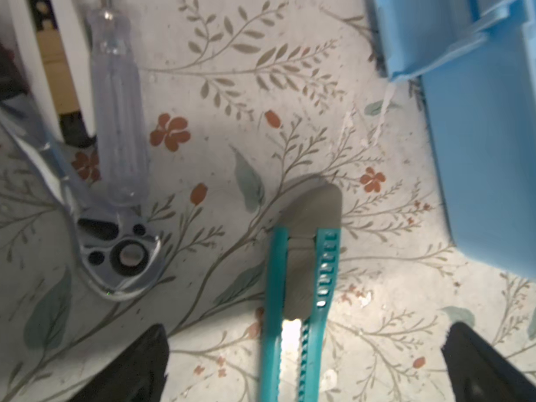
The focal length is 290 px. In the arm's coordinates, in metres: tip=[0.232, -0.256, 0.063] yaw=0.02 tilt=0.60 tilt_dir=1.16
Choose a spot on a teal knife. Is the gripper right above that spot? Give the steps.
Teal knife: at (298, 272)
Where the gripper would land: (280, 300)
Gap right in the image ≈ 0.007 m
Gap up in the image ≈ 0.012 m
Image right, in the arm's axes = (cos(yaw), sin(yaw)) = (cos(0.02), sin(0.02)) = (1.000, 0.020)
Image up, in the arm's axes = (-sin(yaw), cos(yaw)) = (-0.020, 1.000)
Move = gap right × image right + gap up × image up = 0.007 × (1.000, 0.020) + 0.012 × (-0.020, 1.000) = (0.007, 0.012) m
Goal = tip + move = (0.232, -0.256) + (0.007, 0.012) = (0.239, -0.244) m
Distance to move = √(0.007² + 0.012²) = 0.014 m
Lined up (within 0.02 m)? 0.014 < 0.02, so yes
